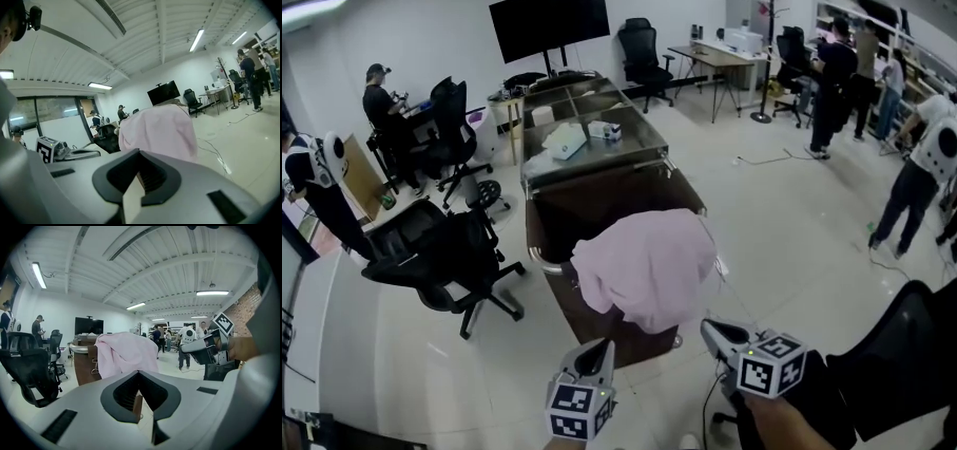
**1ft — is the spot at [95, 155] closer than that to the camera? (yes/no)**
yes

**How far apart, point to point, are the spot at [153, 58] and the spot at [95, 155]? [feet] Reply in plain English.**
The spot at [153, 58] and the spot at [95, 155] are 11.7ft apart.

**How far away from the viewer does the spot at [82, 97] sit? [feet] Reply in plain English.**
The camera is separated from the spot at [82, 97] by 9.1ft.

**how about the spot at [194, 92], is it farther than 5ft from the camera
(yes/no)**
yes

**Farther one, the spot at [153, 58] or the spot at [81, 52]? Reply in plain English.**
From the camera's viewpoint, the farther of the spot at [153, 58] and the spot at [81, 52] is the spot at [153, 58].

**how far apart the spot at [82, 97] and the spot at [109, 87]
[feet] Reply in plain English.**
The spot at [109, 87] lies at a distance from the spot at [82, 97] of about 4.5ft.

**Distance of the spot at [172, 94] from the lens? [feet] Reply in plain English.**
The camera is separated from the spot at [172, 94] by 9.2ft.

